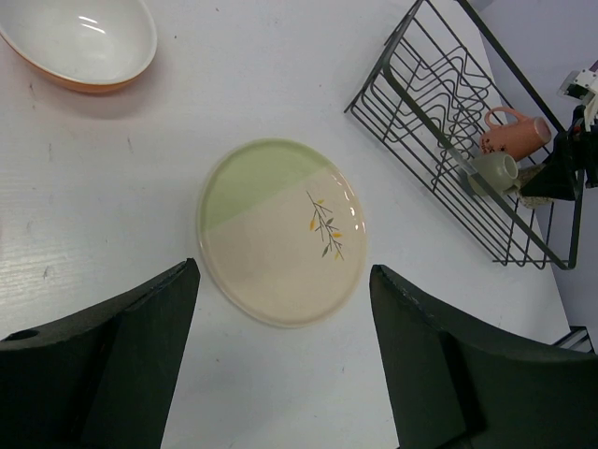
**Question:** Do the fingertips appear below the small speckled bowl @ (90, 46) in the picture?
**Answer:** yes

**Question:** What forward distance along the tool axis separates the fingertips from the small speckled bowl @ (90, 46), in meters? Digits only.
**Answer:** 0.255

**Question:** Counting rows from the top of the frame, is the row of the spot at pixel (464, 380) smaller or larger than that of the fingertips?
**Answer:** larger

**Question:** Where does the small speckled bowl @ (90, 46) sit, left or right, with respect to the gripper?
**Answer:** left

